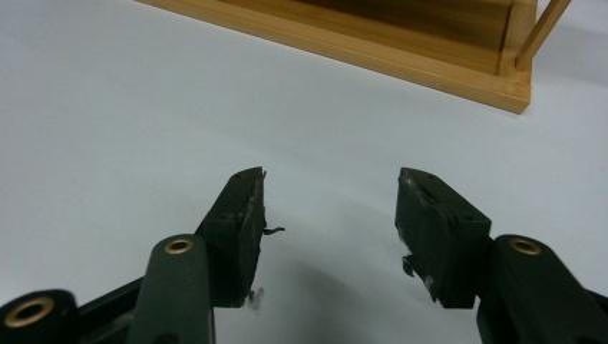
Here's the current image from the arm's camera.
In the real scene, the spot at (301, 101) and the spot at (326, 293) are separated by 0.119 meters, point to point.
The straight-line distance between the spot at (276, 103) and the spot at (92, 171) is 0.106 meters.
The spot at (326, 293) has a depth from the camera of 0.122 meters.
The distance from the camera to the spot at (276, 103) is 0.195 meters.
Of the spot at (547, 119) and the spot at (483, 281), the lower depth value goes to the spot at (483, 281).
In camera coordinates, the spot at (301, 101) has a depth of 0.197 meters.
For the spot at (227, 260) versus the spot at (92, 171), the deeper object is the spot at (92, 171).
The 3D distance between the spot at (483, 281) and the spot at (227, 260) comes to 0.057 meters.
